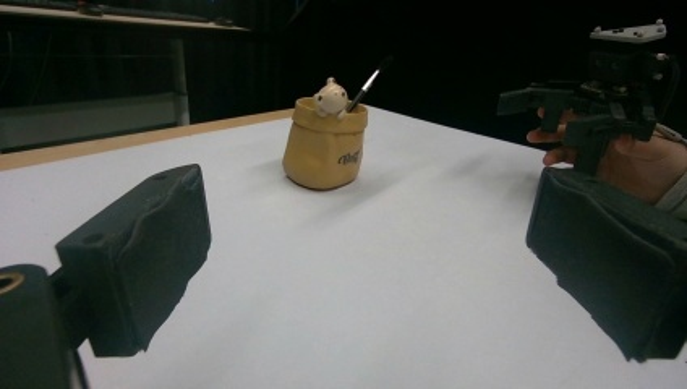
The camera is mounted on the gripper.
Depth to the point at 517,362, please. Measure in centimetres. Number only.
19.3
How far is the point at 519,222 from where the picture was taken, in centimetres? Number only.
34.2
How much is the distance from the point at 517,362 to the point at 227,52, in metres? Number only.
2.700
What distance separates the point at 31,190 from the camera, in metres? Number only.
0.294
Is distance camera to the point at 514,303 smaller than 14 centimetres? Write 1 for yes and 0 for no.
0
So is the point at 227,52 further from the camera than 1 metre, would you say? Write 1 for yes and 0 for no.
1
